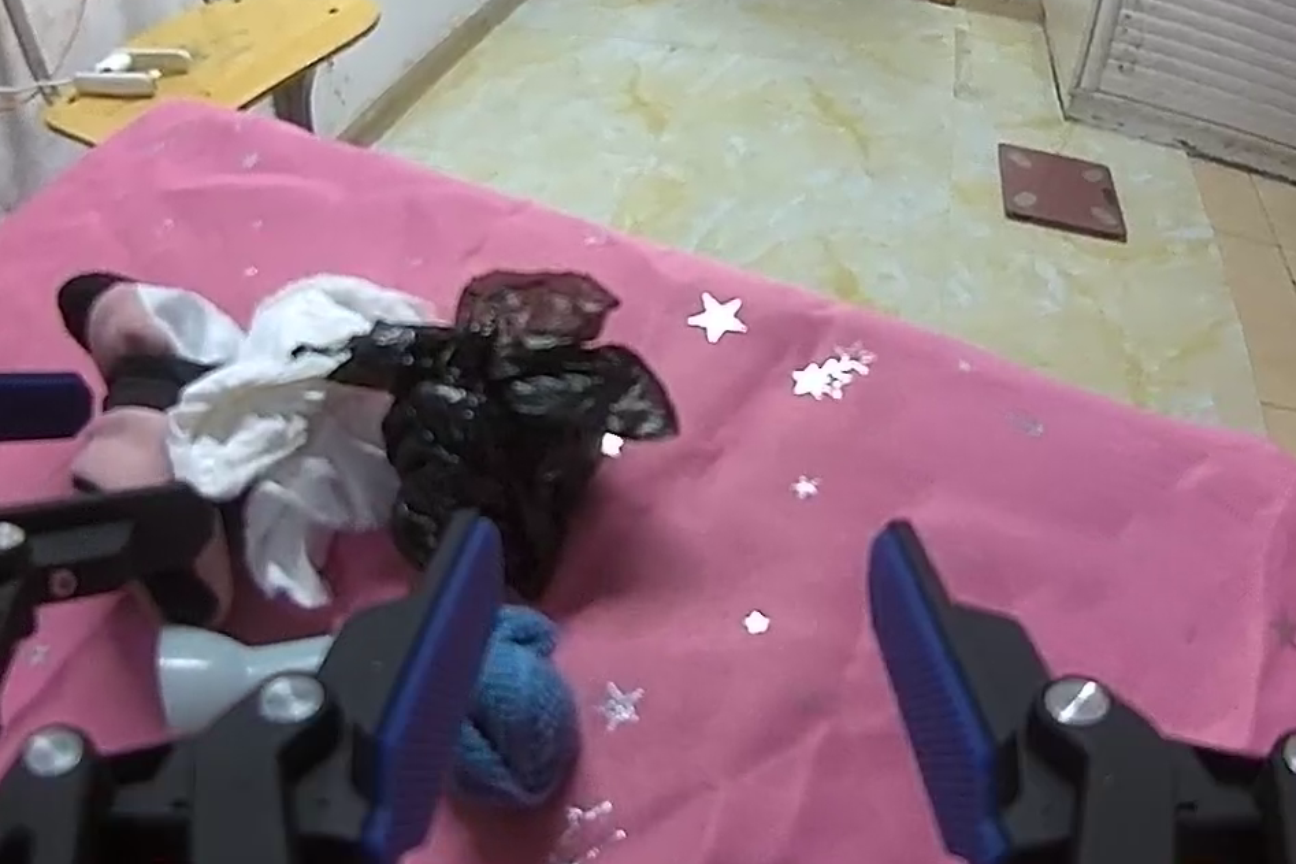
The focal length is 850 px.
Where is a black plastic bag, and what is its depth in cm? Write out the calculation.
Pixel: (504, 411)
Edge pixels: (400, 488), (651, 369)
Size in the image = √((651 − 400)² + (488 − 369)²) = 278 px
Real size ≈ 6.1 cm
Distance = focal length × real size ÷ size in the image = 850 × 6.1 ÷ 278 = 18.7 cm
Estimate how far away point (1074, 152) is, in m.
1.691
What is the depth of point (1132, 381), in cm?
123.0
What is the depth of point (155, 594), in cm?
15.1
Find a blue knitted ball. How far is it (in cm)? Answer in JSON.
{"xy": [519, 733], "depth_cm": 13.4}
